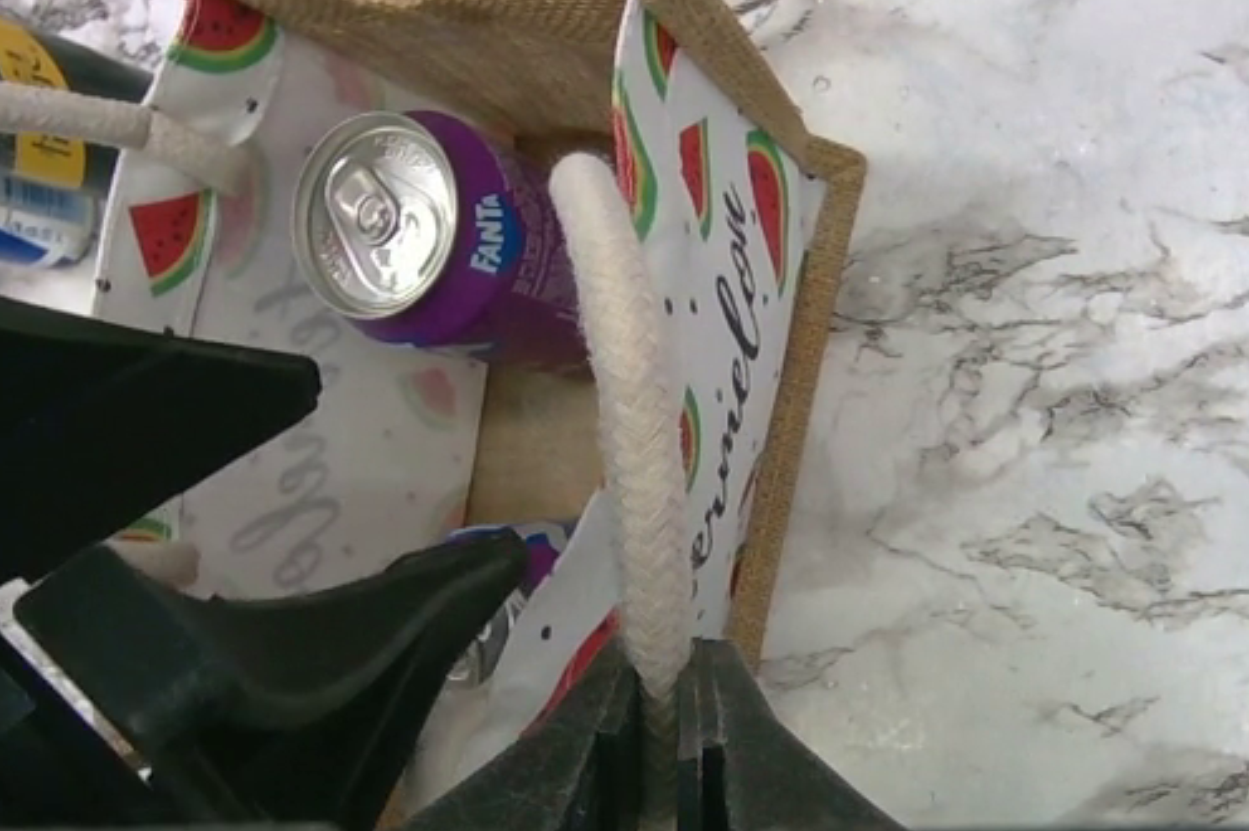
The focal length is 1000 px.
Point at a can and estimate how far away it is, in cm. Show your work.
Position in the image: (424, 227)
Edges: (427, 346), (469, 126)
Size in the image = sqrt((469 - 427)**2 + (346 - 126)**2) = 224 px
Real size ~ 5.9 cm
Distance = focal length * real size / size in the image = 1000 * 5.9 / 224 = 26.3 cm
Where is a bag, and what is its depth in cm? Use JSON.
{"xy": [711, 250], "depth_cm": 24.3}
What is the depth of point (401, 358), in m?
0.34
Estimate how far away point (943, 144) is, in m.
0.32
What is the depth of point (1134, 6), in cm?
29.6
